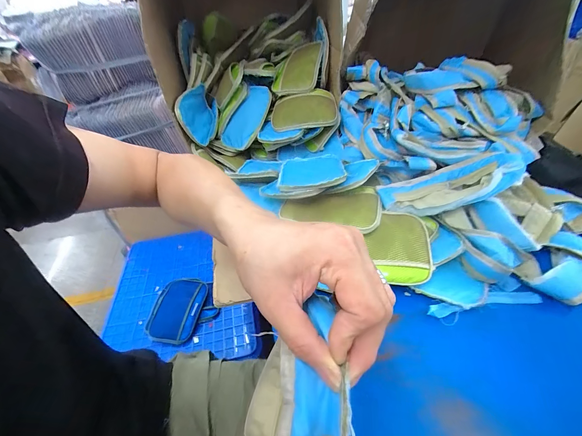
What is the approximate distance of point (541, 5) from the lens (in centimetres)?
70.5

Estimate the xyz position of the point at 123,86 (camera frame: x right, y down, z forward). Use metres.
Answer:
(-0.641, -0.501, 1.023)

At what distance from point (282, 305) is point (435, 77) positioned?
0.704 meters

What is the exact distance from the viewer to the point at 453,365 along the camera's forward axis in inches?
15.31

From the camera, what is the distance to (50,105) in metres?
0.248

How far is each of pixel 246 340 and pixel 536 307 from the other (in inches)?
25.67

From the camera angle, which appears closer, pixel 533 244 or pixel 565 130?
pixel 533 244

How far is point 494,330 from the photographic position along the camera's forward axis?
431mm

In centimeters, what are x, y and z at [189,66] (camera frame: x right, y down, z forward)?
(-29.7, -44.6, 78.6)

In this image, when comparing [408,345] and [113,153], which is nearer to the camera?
[113,153]

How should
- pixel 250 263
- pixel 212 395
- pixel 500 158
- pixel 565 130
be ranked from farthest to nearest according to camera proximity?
pixel 565 130 → pixel 500 158 → pixel 212 395 → pixel 250 263

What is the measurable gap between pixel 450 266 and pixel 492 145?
1.055 ft

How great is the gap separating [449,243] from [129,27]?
1.236m

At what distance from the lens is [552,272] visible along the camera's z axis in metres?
0.439

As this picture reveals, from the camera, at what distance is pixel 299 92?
733 mm

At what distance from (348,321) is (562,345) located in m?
0.476

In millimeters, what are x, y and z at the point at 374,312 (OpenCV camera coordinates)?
(47, 53, 150)

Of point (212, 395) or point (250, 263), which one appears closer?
point (250, 263)

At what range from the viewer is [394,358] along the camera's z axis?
0.391m

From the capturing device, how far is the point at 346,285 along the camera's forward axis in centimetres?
15.4

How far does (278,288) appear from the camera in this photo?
176 mm

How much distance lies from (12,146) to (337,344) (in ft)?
0.926

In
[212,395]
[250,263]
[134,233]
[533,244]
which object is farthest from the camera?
[134,233]
